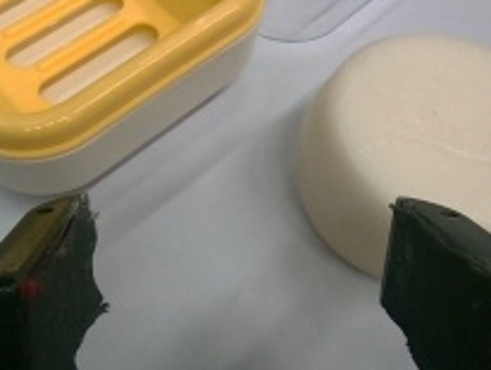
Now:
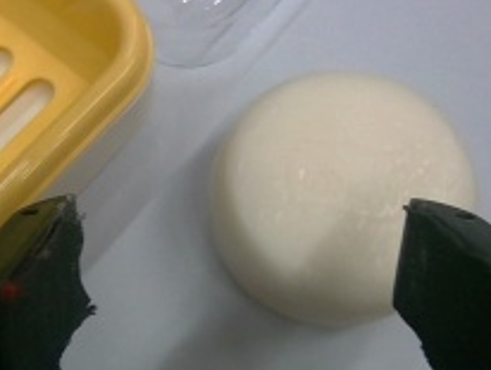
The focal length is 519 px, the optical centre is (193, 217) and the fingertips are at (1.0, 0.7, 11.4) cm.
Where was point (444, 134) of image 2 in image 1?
out of view
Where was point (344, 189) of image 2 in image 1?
[445, 131]
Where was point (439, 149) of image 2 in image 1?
out of view
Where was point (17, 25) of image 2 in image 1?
out of view
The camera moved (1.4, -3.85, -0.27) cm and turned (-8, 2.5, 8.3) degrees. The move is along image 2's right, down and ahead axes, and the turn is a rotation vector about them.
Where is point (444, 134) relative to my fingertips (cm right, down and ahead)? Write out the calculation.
Same point in image 1: out of view, so can't triangulate
Estimated depth ≈ 12.8 cm
Right of the camera = (x - centre x) · depth / focal length = (444 - 193) · 12.8 / 519 = 6.2 cm
Down from the camera = (y - centre y) · depth / focal length = (134 - 217) · 12.8 / 519 = -2.0 cm
From the fingertips = (right, down, depth) - fingertips = (6.2, -2.0, 12.8) - (1.0, 0.7, 11.4) = (5.2, -2.7, 1.4) cm
Is that point where the fingertips would close? no
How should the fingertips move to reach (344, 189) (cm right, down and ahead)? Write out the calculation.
Same point in image 1: (445, 131)
Lens distortion: small
With the camera's turn undone = (445, 131) rotated by (8, -2.5, -8.3) degrees = (406, 22)
Shift in y = 22 - 189 = -167 px
Pixels from centre = 22 - 217 = -195 px
Depth = (focal length · move down - pixels from centre · move ahead) / shift = (519 · (-3.85) - (-195) · (-0.27)) / (-167) = (-1998.15 - 52.65) / (-167) = -2050.8 / (-167) = 12.3 cm
Right of the camera = (x - centre x) · depth / focal length = (344 - 193) · 12.3 / 519 = 3.6 cm
Down from the camera = (y - centre y) · depth / focal length = (189 - 217) · 12.3 / 519 = -0.7 cm
From the fingertips = (right, down, depth) - fingertips = (3.6, -0.7, 12.3) - (1.0, 0.7, 11.4) = (2.6, -1.4, 0.9) cm
Is that point where the fingertips would close? maybe
